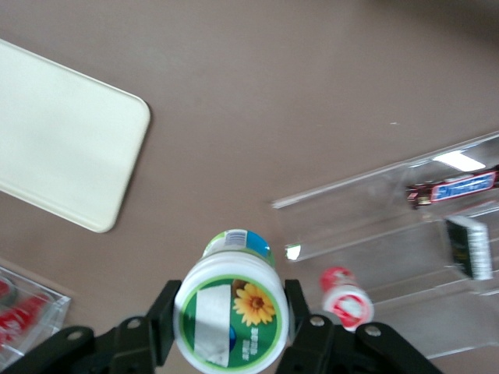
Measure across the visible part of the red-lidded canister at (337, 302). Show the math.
True size ~ 5.2 cm
Edge pixels: (326, 311), (359, 287)
Size in pixels = sqrt((359 - 326)**2 + (311 - 287)**2) = 41 px
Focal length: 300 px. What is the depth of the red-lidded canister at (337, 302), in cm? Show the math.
Depth = focal length * true size / size in pixels = 300 * 5.2 / 41 = 38.0 cm
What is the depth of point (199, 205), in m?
0.552
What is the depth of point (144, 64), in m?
0.529
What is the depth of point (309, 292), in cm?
54.8
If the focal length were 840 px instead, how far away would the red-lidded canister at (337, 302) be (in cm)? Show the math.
Depth = focal length * true size / size in pixels = 840 * 5.2 / 41 = 106.5 cm
